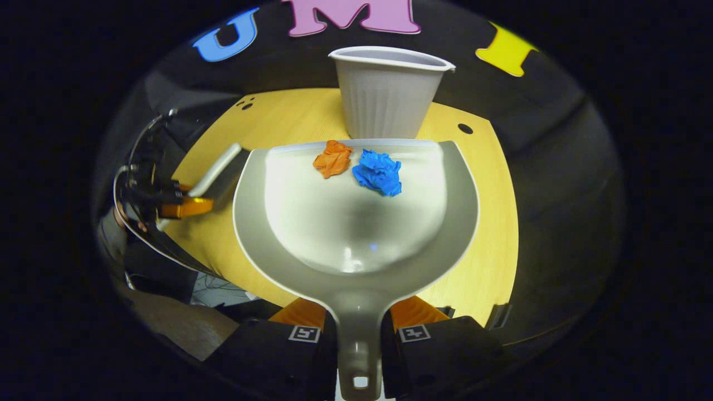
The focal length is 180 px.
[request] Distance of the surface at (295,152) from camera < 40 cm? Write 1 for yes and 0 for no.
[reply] 1
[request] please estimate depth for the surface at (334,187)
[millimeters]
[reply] In this image, the depth of the surface at (334,187) is roughly 171 mm.
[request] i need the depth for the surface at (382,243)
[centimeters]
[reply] Relative to the camera, the surface at (382,243) sits at a depth of 15.3 cm.
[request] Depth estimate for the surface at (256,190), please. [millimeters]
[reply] Measured from the camera, the surface at (256,190) is 160 mm away.
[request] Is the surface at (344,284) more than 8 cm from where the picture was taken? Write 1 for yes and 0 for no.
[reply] 1
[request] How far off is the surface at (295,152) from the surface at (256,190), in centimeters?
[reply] The Euclidean distance from the surface at (256,190) to the surface at (295,152) measures 6.2 cm.
